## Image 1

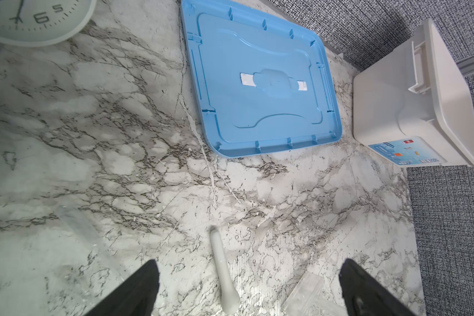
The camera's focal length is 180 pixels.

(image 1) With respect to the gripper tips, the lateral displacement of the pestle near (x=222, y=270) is 0.03 meters to the left.
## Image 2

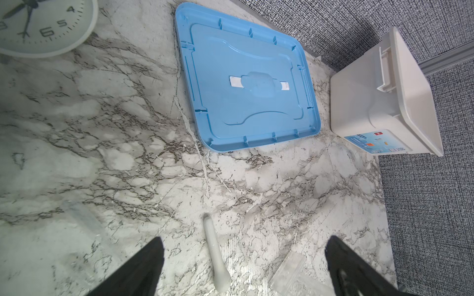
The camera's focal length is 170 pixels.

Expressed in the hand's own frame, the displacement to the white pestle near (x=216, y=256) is 0.04 meters to the left, 0.15 meters down and 0.09 meters forward.
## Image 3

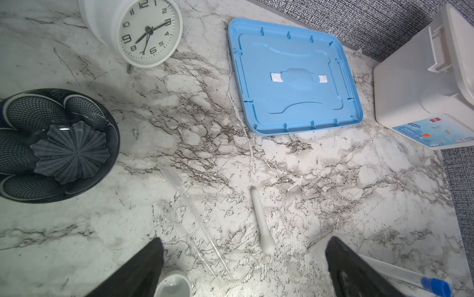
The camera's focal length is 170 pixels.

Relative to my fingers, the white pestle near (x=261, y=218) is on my right.
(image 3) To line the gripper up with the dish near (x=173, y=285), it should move 0.09 meters to the left and 0.14 meters down.
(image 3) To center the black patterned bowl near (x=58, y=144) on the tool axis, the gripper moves 0.23 meters to the left and 0.00 meters up.
